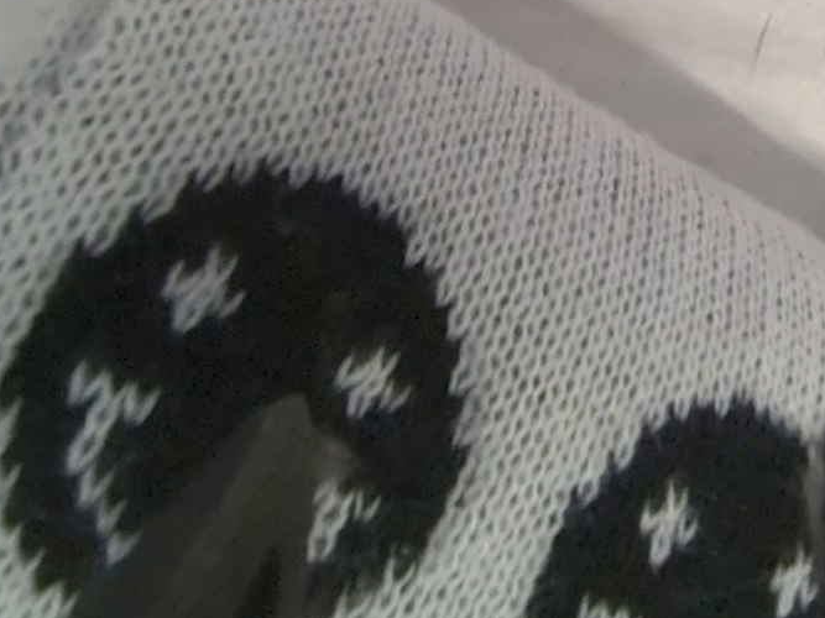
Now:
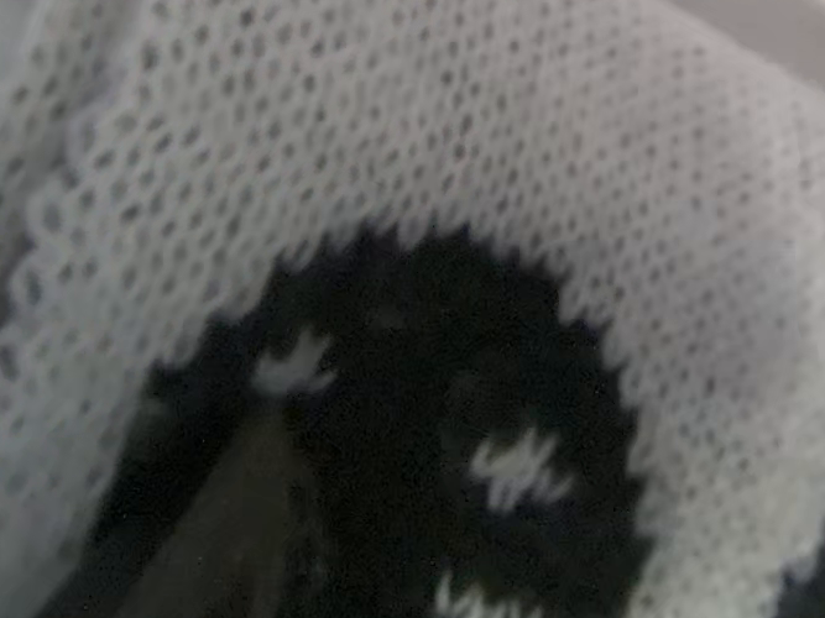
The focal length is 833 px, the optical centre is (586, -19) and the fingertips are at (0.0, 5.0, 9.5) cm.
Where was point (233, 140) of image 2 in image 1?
[166, 86]
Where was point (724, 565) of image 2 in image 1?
[522, 479]
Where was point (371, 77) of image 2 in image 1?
[270, 62]
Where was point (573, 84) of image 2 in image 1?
[425, 94]
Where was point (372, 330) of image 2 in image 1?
[266, 247]
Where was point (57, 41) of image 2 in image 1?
[66, 34]
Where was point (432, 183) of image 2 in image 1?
[314, 142]
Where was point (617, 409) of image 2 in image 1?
[444, 339]
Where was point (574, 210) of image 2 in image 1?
[420, 182]
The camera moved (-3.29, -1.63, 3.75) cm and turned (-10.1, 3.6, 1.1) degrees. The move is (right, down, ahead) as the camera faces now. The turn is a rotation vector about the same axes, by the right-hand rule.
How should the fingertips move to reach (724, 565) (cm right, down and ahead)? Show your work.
Match in image 1: (522, 479)
Lens distortion: small
With the camera's turn undone = (522, 479) rotated by (10.1, -3.6, -1.1) degrees = (484, 301)
Parallax in y = 301 - 565 = -264 px
Pixels from centre = 301 - (-19) = 320 px
Depth = (focal length · move down - pixels from centre · move ahead) / parallax = (833 · (-1.63) - 320 · 3.75) / (-264) = (-1357.79 - 1200) / (-264) = -2557.79 / (-264) = 9.7 cm
Right of the camera ≈ 1.6 cm
Down from the camera ≈ 6.4 cm
From the fingertips = (right, down, depth) - fingertips = (1.6, 6.4, 9.7) - (0.0, 5.0, 9.5) = (1.6, 1.4, 0.2) cm
Would closing now pinch that exact spot? maybe
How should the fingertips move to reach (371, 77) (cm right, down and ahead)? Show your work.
Match in image 1: (270, 62)
Lens distortion: small
With the camera's turn undone = (270, 62) rotated by (10.1, -3.6, -1.1) degrees = (210, -78)
Parallax in x = 210 - 371 = -161 px
Pixels from centre = 210 - 586 = -376 px
Depth = (focal length · move right - pixels from centre · move ahead) / parallax = (833 · (-3.29) - (-376) · 3.75) / (-161) = (-2740.57 - (-1410)) / (-161) = -1330.57 / (-161) = 8.3 cm
Right of the camera = (x - centre x) · depth / focal length = (371 - 586) · 8.3 / 833 = -2.1 cm
Down from the camera = (y - centre y) · depth / focal length = (77 - (-19)) · 8.3 / 833 = 1.0 cm
From the fingertips = (right, down, depth) - fingertips = (-2.1, 1.0, 8.3) - (0.0, 5.0, 9.5) = (-2.1, -4.0, -1.2) cm
Would closing now pinch that exact spot? no
